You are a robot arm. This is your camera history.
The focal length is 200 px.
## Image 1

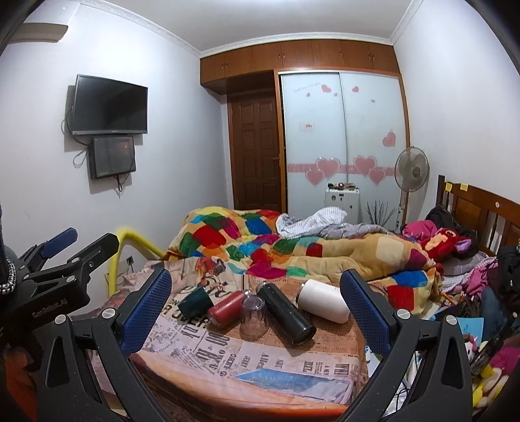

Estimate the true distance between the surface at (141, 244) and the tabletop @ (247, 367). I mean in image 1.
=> 1.47 meters.
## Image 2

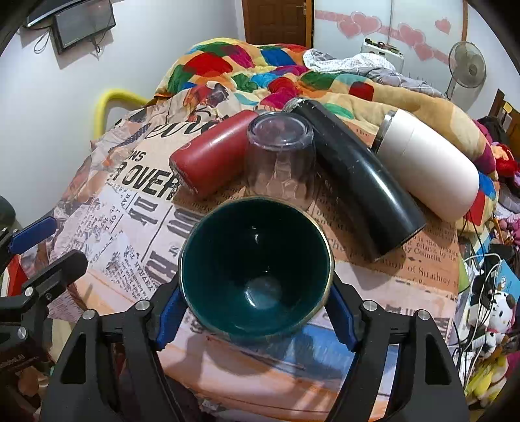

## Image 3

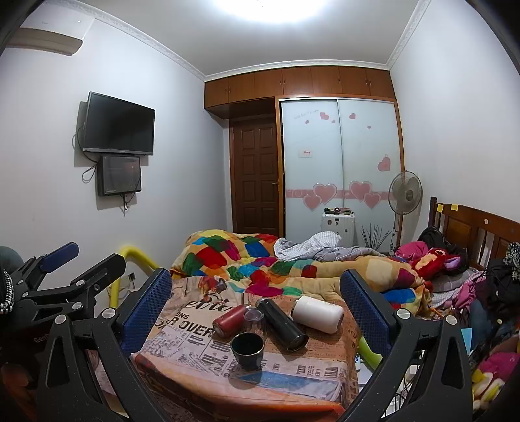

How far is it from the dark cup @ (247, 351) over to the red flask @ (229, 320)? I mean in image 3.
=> 0.12 meters.
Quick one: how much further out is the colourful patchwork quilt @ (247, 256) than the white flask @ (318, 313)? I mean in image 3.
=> 0.79 meters.
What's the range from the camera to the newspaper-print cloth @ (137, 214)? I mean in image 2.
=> 0.23 meters.
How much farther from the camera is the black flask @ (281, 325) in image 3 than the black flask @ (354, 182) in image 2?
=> 0.31 meters.
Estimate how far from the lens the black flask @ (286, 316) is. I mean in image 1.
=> 0.40 meters.
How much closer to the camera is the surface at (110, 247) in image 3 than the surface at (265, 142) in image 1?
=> 1.58 meters.
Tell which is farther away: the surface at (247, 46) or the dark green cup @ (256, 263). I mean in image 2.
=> The surface at (247, 46).
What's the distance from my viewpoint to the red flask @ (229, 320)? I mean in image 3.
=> 0.49 meters.
